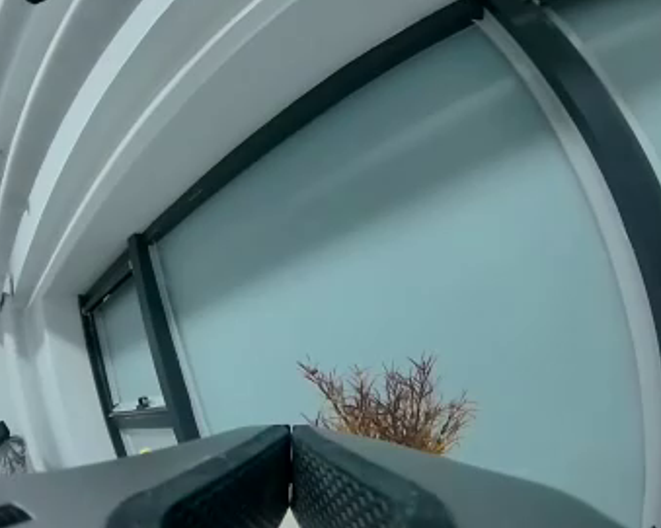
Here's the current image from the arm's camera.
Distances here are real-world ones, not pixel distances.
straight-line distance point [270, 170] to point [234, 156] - 5.5 inches
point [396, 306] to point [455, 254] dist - 8.0 inches
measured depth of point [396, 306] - 31.0 inches
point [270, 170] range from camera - 38.8 inches
